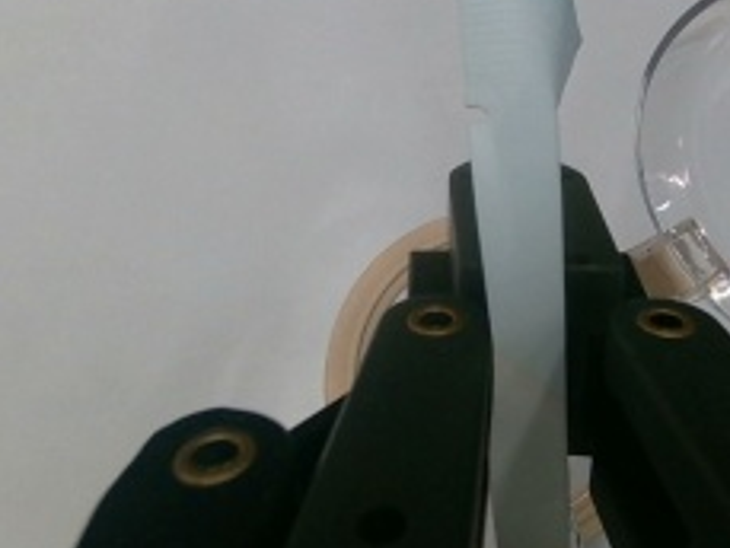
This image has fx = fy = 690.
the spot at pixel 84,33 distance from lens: 273 millimetres
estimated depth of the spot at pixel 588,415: 84 millimetres
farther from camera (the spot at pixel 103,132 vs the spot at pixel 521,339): the spot at pixel 103,132
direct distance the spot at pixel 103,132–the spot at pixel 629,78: 208 millimetres
